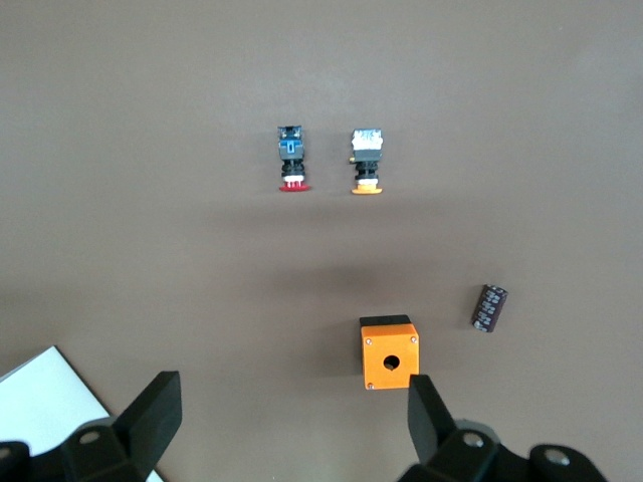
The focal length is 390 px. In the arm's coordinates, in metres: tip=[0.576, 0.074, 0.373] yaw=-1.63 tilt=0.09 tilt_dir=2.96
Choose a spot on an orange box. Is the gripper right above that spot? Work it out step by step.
Orange box: at (389, 336)
Where the gripper would land: (316, 230)
Error right in the image ≈ 0.094 m
Error up in the image ≈ -0.132 m
Image right, in the arm's axes = (cos(yaw), sin(yaw)) = (cos(-1.63), sin(-1.63)) = (-0.059, -0.998)
Image up, in the arm's axes = (-sin(yaw), cos(yaw)) = (0.998, -0.059)
Move = error right × image right + error up × image up = 0.094 × (-0.059, -0.998) + (-0.132) × (0.998, -0.059) = (-0.137, -0.086) m
Goal = tip + move = (0.576, 0.074) + (-0.137, -0.086) = (0.439, -0.012) m
Distance to move = √((-0.137)² + (-0.086)²) = 0.162 m
Lined up (within 0.02 m)? 0.162 ≥ 0.02, so no
